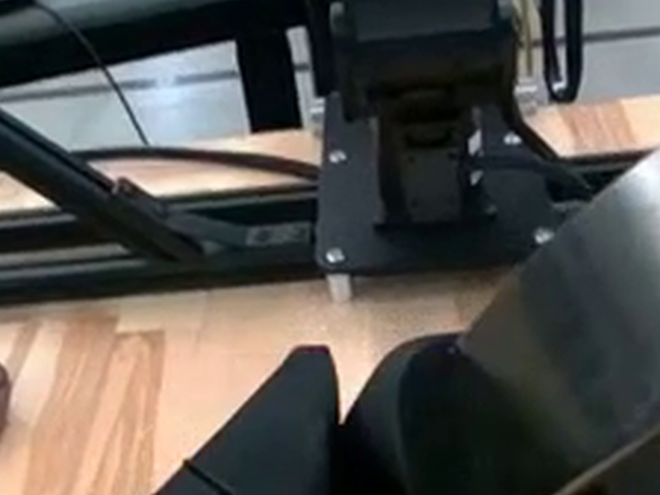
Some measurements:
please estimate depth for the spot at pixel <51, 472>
16.8 inches
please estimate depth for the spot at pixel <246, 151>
25.7 inches
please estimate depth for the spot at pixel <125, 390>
18.4 inches
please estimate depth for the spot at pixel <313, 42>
31.4 inches
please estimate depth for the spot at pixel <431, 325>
18.8 inches
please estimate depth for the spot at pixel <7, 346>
20.0 inches
